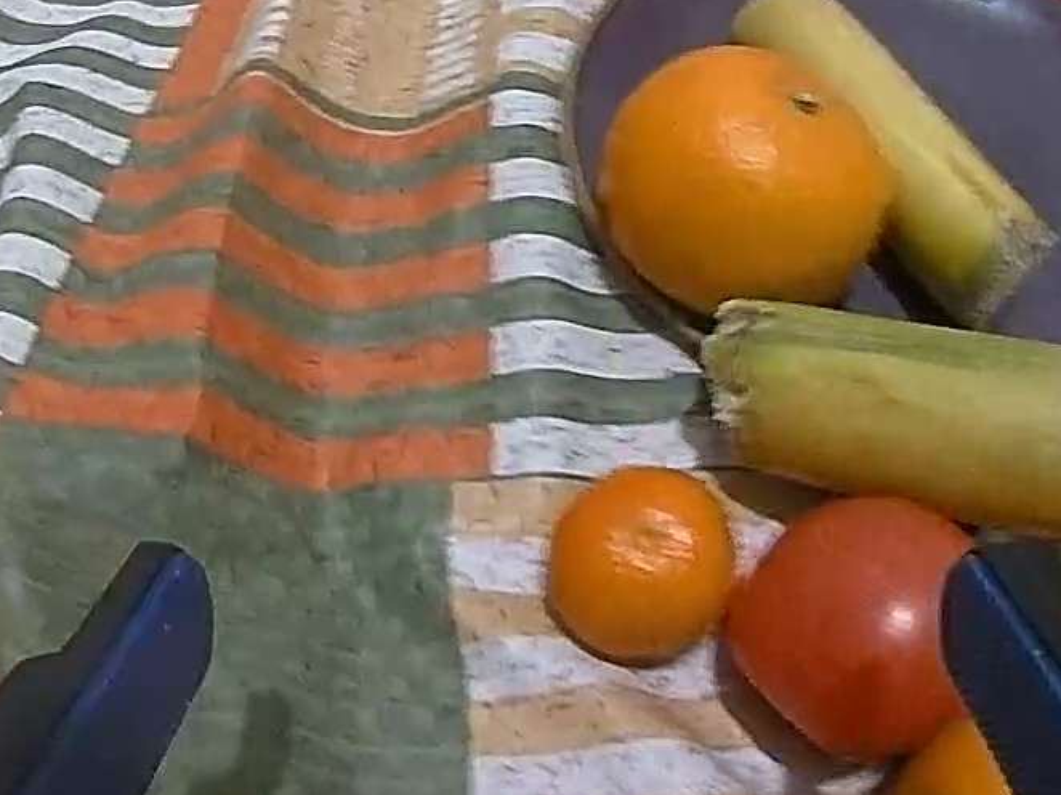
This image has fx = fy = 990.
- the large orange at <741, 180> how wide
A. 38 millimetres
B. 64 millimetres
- B
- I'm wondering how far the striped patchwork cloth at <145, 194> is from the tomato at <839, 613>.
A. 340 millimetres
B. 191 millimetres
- B
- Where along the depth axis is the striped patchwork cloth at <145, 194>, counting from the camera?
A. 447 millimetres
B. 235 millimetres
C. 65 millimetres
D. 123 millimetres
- B
